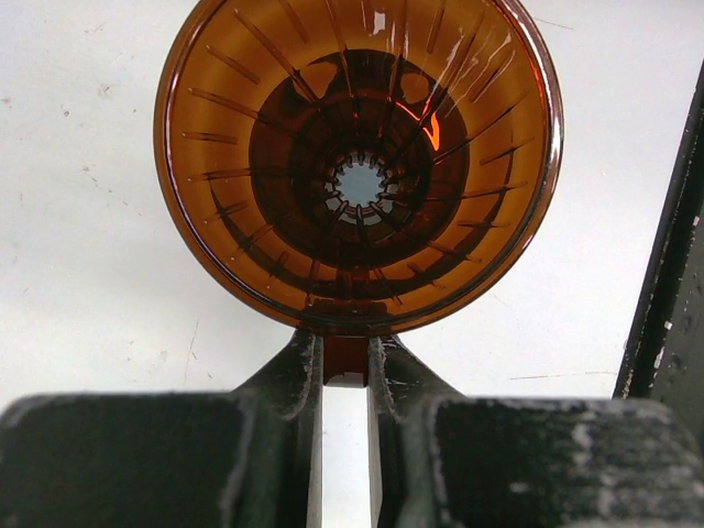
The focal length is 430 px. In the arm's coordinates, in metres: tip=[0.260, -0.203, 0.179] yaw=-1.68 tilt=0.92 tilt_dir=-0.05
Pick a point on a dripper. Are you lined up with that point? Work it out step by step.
Dripper: at (356, 165)
Where the gripper would land if it went straight down: (350, 318)
Gap right in the image: about 0.001 m
Gap up in the image: about 0.063 m
Image right, in the arm's axes = (cos(yaw), sin(yaw)) = (cos(-1.68), sin(-1.68)) = (-0.109, -0.994)
Image up, in the arm's axes = (-sin(yaw), cos(yaw)) = (0.994, -0.109)
Move = gap right * image right + gap up * image up = 0.001 * (-0.109, -0.994) + 0.063 * (0.994, -0.109) = (0.063, -0.008) m
New position = tip + move = (0.260, -0.203) + (0.063, -0.008) = (0.323, -0.211) m
Distance to move = sqrt(0.063^2 + (-0.008)^2) = 0.064 m
Lined up (within 0.02 m)? 0.064 >= 0.02, so no
